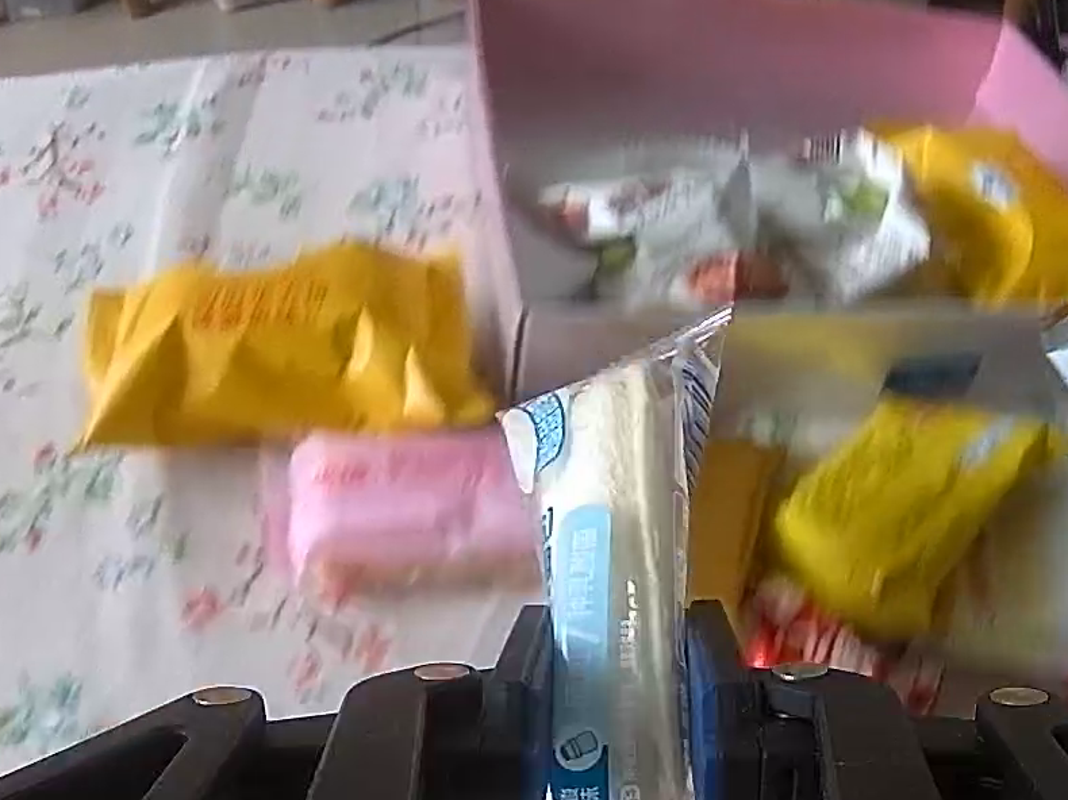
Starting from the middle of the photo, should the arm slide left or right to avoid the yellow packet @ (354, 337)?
Right
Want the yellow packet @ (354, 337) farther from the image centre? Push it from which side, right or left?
Right
